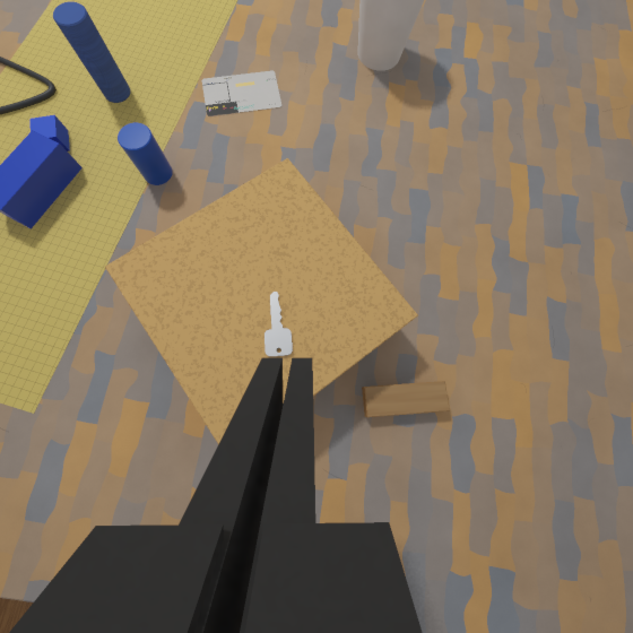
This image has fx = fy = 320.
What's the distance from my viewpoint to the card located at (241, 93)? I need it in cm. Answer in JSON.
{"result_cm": 37.5}

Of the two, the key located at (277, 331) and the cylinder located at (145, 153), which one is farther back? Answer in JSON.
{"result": "cylinder"}

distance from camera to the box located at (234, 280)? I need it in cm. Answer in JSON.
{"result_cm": 26.5}

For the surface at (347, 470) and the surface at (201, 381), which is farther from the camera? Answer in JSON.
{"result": "surface at (347, 470)"}

